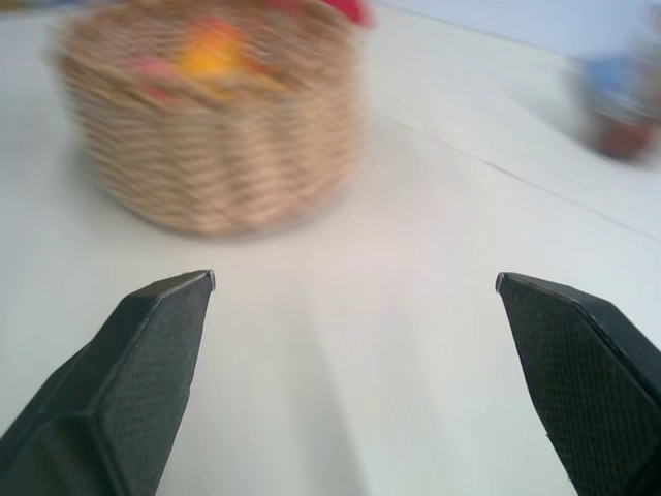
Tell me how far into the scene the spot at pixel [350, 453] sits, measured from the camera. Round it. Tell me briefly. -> Approximately 17 centimeters.
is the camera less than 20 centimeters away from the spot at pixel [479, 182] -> no
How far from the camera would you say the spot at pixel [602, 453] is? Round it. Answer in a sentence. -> It's about 6 centimeters away.
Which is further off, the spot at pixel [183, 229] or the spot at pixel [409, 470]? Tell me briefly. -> The spot at pixel [183, 229], I'd say.
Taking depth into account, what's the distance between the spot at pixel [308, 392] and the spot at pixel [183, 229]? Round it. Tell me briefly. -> Around 13 centimeters.
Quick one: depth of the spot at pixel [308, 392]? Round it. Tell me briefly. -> Roughly 19 centimeters.
